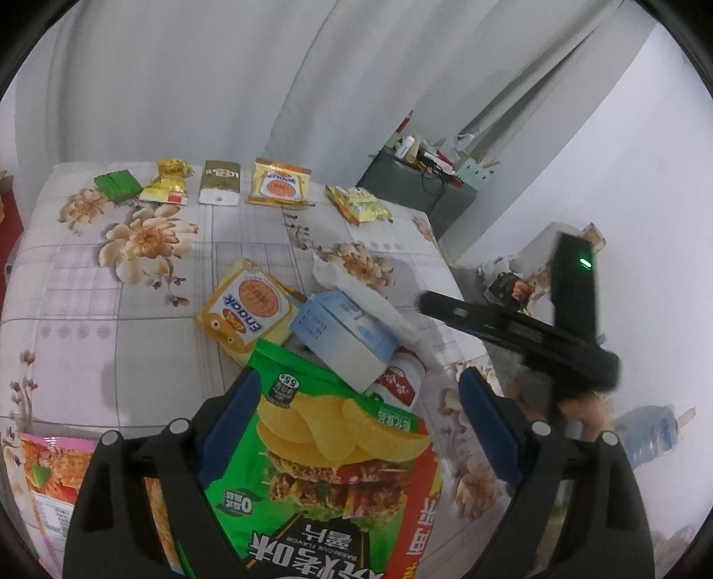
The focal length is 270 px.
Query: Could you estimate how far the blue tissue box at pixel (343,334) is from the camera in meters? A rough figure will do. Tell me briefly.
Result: The camera is 0.18 m from the blue tissue box at pixel (343,334).
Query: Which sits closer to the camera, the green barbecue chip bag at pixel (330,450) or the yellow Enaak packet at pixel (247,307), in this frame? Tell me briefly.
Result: The green barbecue chip bag is in front.
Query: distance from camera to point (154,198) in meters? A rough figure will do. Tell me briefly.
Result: Roughly 0.26 m from the viewpoint.
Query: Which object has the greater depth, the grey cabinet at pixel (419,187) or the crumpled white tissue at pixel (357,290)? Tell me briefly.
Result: The grey cabinet.
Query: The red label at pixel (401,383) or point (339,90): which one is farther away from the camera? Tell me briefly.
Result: Point (339,90), it's more distant.
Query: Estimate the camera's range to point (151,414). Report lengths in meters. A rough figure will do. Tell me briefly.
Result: About 0.16 m from the camera.
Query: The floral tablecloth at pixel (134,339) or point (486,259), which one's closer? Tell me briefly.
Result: The closer one is the floral tablecloth at pixel (134,339).
